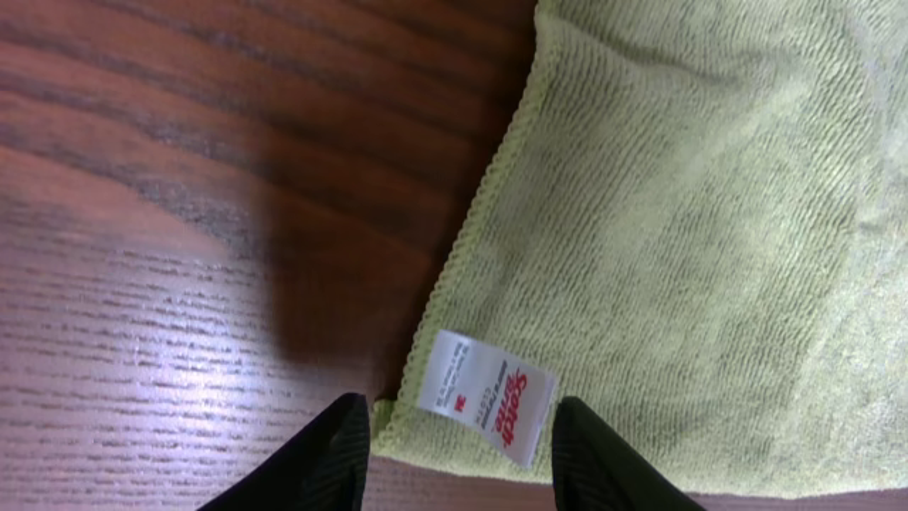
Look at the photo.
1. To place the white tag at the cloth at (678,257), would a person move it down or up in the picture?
up
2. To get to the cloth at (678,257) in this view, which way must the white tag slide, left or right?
right
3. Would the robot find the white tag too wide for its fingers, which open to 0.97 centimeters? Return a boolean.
true
